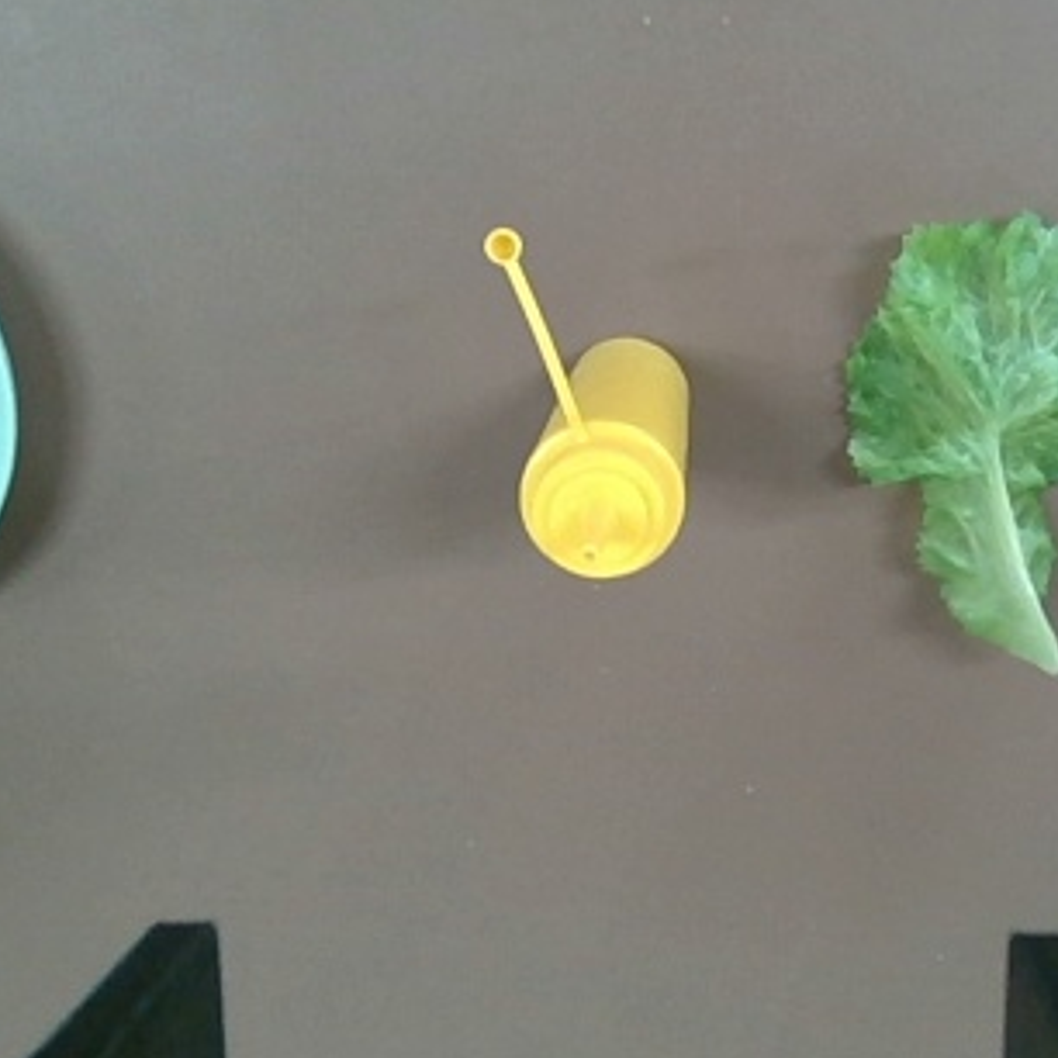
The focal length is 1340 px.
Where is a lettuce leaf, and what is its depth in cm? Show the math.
Location: (1007, 347)
Edges: (934, 574), (1047, 221)
Apparent span = sqrt((1047 - 934)^2 + (574 - 221)^2) = 371 px
Actual span ≈ 13.9 cm
Distance = focal length * actual span / apparent span = 1340 * 13.9 / 371 = 50.2 cm
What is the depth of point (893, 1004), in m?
0.596
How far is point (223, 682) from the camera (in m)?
0.552
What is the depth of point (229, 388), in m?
0.518
